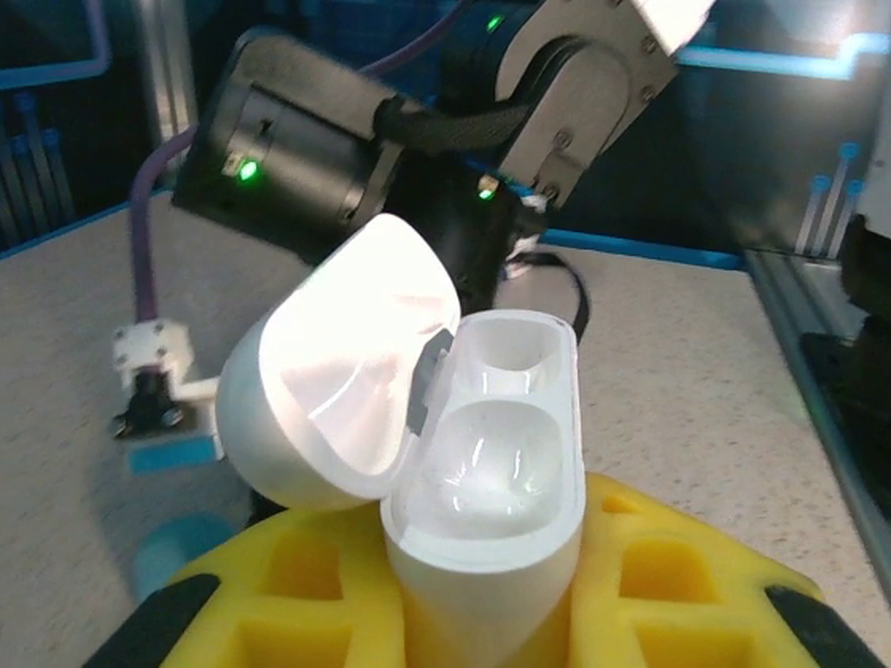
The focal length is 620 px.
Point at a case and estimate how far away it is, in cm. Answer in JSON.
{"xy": [490, 465], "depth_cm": 7.2}
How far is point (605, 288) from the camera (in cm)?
59.8
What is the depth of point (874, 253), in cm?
39.4
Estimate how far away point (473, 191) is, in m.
0.236
